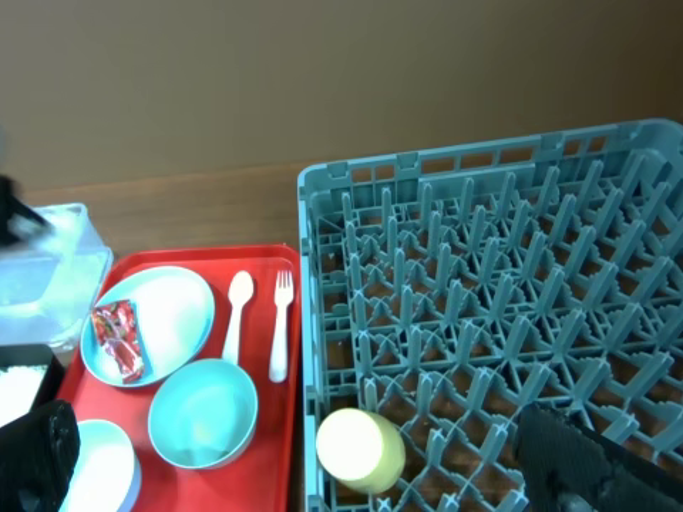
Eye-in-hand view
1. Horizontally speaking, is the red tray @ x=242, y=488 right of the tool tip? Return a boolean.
False
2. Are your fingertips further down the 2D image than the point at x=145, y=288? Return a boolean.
True.
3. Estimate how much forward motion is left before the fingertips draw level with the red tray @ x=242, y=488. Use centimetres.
~25.7 cm.
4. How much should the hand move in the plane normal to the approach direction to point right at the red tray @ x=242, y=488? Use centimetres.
Left: 5.8 cm, down: 34.3 cm.
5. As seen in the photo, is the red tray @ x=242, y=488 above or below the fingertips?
Below.
